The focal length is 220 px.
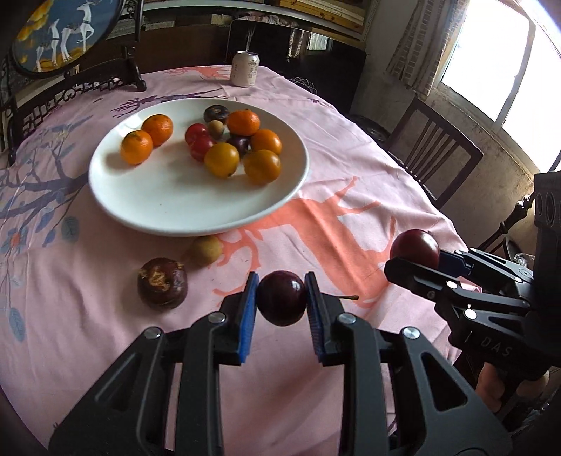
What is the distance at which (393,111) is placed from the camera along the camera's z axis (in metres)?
1.21

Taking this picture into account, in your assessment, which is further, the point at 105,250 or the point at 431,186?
the point at 431,186

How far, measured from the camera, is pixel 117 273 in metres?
0.14

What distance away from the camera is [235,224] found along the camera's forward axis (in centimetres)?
15.7

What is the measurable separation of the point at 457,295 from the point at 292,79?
1358mm

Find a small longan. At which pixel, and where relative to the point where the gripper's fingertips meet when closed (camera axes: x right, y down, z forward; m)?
(206, 249), offset (-0.055, -0.015, 0.023)

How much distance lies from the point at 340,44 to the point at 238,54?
1.09 meters

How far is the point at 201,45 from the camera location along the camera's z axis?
775 mm

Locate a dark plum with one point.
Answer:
(281, 297)

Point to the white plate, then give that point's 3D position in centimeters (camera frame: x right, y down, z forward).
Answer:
(168, 207), at (-10.5, -1.4, 18.3)

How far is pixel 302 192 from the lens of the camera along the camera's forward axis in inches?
9.63

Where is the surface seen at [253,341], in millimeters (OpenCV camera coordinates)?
(-19, 86, 138)

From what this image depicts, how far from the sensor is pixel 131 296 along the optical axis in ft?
0.43

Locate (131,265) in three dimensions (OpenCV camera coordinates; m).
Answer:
(-0.123, 0.036, 0.145)

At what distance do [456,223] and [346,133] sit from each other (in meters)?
1.20

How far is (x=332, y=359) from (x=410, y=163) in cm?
89.1

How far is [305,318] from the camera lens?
157 mm

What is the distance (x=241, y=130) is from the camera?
0.23 meters

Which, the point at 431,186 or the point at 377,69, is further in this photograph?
the point at 377,69

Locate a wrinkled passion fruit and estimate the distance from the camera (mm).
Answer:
(162, 282), 129 mm

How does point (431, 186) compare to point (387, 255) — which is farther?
point (431, 186)
